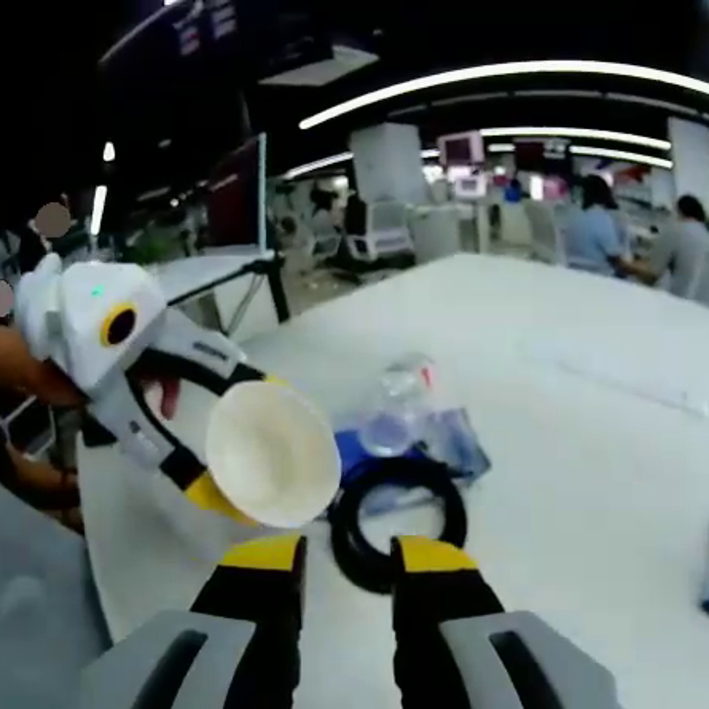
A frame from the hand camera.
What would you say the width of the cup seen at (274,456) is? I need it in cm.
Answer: Approx. 8.3cm
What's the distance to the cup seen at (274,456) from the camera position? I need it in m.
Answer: Approx. 0.184m
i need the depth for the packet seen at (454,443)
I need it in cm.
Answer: Approx. 28.4cm
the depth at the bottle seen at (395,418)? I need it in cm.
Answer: Approx. 28.9cm
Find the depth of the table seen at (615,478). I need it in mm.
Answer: Approx. 222mm
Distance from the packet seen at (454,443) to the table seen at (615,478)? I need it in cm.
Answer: Approx. 16.3cm
